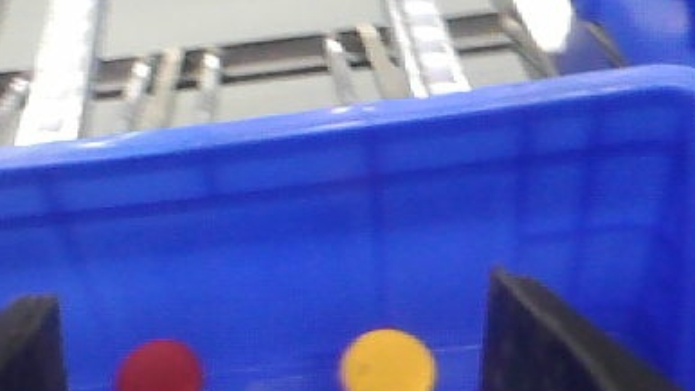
Q1. How far apart sideways are the gripper tips and the red button at pixel (161, 375), and in what direction (metres)?
A1. left 0.045

Q2. How far apart sideways are the gripper tips and the yellow button at pixel (386, 366), and in what direction (metres)?
A2. right 0.051

Q3. Quick one: in the hand's frame, is the red button at pixel (161, 375) up or down from the tool line, and how far (metres)?
A3. down 0.173

Q4. The yellow button at pixel (386, 366): how far in front of the fingers, along the direction the hand points (metres)?
A4. 0.212

Q5. How far forward of the tool tip is the red button at pixel (161, 375), along the tool axis (metres)?
A5. 0.222

